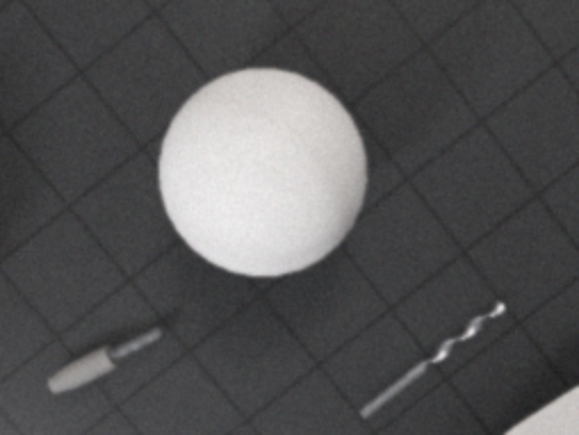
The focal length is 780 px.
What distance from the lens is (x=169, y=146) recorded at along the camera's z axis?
0.203 m

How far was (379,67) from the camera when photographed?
24.2cm

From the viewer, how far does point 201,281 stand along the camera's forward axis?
0.818ft

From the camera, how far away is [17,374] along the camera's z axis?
0.253 m

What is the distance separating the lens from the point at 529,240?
9.68 inches

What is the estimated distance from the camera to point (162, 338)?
0.824ft

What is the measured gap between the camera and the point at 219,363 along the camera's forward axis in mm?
252

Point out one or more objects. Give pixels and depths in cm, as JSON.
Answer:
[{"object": "plug", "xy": [99, 363], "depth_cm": 24.5}, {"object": "ball", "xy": [263, 171], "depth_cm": 18.9}]
